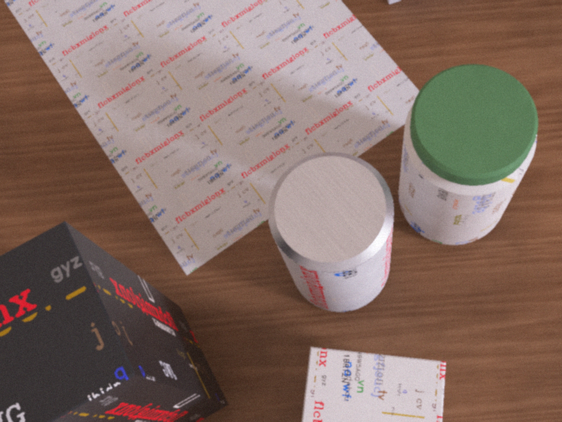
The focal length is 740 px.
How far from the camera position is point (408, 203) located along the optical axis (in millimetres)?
462

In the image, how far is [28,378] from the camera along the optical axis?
297 mm

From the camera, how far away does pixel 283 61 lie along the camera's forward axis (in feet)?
1.80

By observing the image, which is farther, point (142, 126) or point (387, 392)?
point (142, 126)

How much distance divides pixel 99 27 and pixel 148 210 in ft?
0.52

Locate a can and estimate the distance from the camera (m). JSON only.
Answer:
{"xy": [334, 229], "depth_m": 0.378}

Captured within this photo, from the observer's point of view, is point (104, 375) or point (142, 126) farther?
point (142, 126)

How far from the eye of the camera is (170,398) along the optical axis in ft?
1.20

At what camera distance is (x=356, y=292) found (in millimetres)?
434

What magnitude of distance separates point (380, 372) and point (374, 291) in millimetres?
93

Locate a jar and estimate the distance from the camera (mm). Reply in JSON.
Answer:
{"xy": [465, 151], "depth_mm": 378}

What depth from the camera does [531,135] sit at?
1.236 feet

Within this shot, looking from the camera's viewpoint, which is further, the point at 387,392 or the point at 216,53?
the point at 216,53

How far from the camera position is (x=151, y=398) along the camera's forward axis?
1.129ft

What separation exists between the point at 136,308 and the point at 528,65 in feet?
1.09

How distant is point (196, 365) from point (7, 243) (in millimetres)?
183

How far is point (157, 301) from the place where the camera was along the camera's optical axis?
42.8 centimetres

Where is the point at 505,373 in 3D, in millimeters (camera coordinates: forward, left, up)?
(462, -142, -103)

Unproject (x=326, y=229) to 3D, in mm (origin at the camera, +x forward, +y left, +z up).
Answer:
(379, -23, -9)
